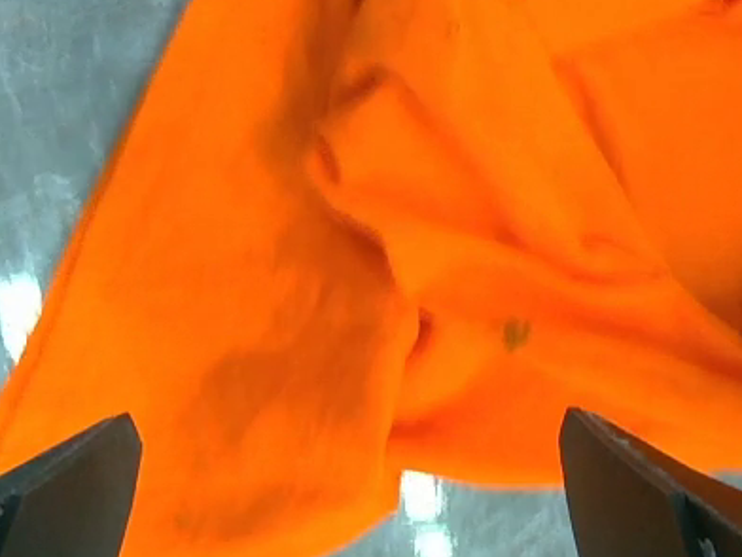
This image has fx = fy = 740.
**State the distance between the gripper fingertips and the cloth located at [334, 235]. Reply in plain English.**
Around 143 mm to the cloth.

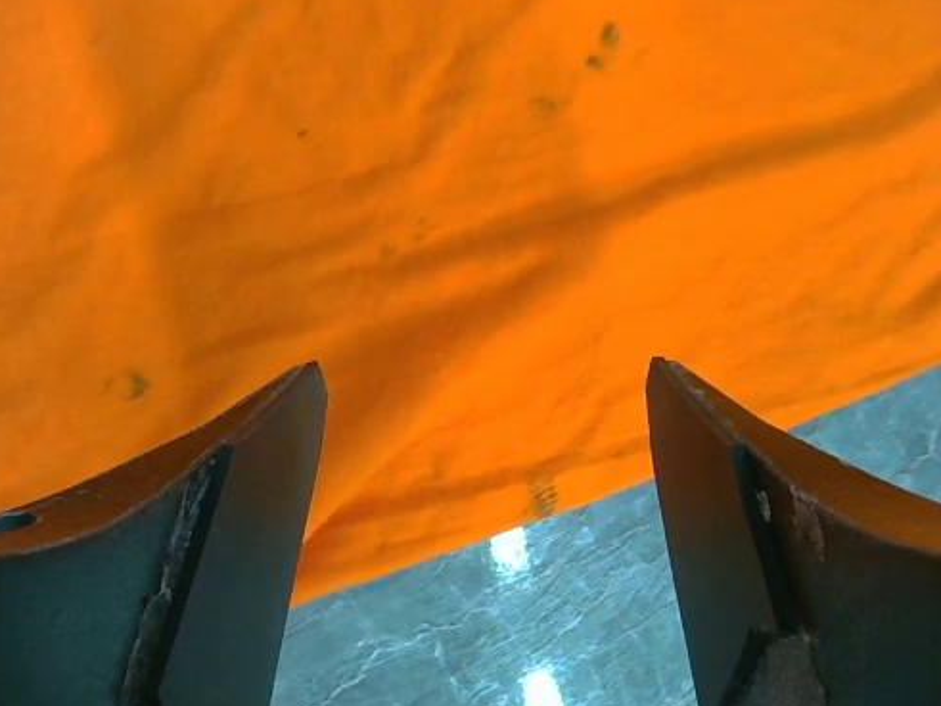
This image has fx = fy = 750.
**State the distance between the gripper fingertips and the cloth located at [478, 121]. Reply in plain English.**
Around 97 mm to the cloth.

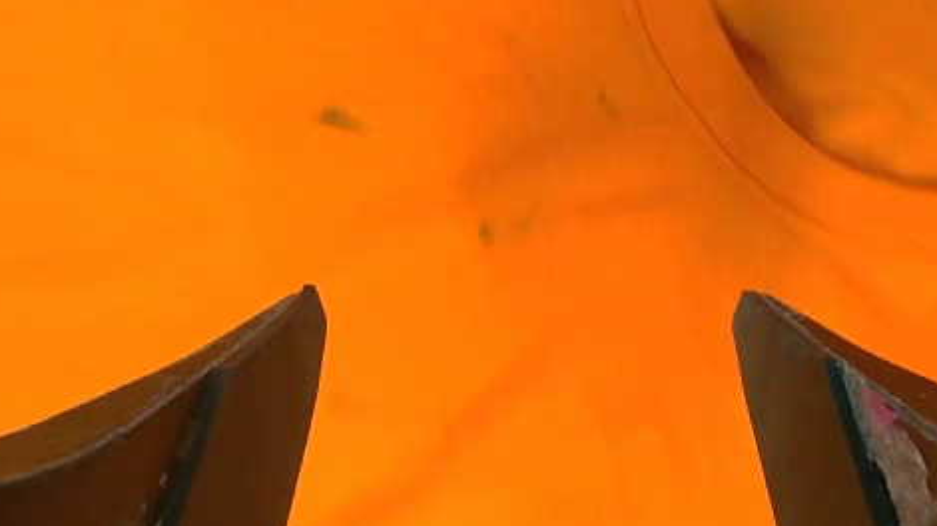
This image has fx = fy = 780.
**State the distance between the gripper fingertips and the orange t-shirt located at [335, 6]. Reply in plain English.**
Around 98 mm to the orange t-shirt.

